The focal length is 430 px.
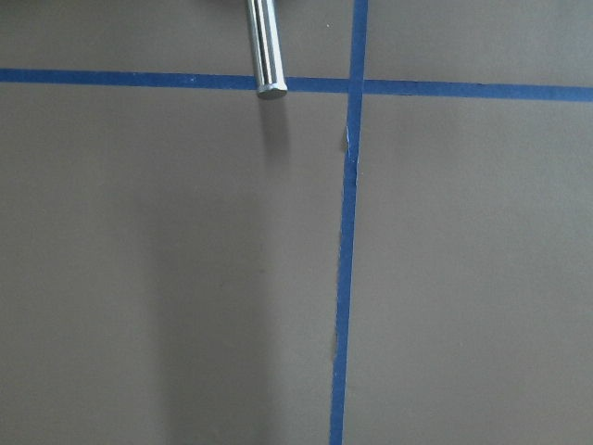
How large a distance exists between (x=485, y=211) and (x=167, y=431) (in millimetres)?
298

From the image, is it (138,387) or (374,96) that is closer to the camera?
(374,96)

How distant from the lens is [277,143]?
314 mm

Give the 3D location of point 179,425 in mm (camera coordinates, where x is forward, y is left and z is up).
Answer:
(339, 94, -162)

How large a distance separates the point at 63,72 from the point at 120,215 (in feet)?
0.369

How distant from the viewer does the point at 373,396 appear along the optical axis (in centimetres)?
32.9

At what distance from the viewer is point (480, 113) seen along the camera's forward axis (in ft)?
1.001

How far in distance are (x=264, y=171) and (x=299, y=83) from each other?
0.224 feet

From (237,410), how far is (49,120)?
10.35 inches

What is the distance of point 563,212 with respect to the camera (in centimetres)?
31.0

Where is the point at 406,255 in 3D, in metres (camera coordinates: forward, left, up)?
(0.318, -0.081, -0.025)

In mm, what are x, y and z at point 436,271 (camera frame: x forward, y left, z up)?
(318, -103, -37)

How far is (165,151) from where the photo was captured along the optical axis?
0.318m

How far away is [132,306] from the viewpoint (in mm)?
331

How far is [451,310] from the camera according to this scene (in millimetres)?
320

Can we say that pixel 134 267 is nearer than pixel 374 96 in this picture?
No

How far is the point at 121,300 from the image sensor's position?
331 mm

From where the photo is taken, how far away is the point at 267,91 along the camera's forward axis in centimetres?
25.1

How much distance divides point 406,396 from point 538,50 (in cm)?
26.9

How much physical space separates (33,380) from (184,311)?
0.450ft
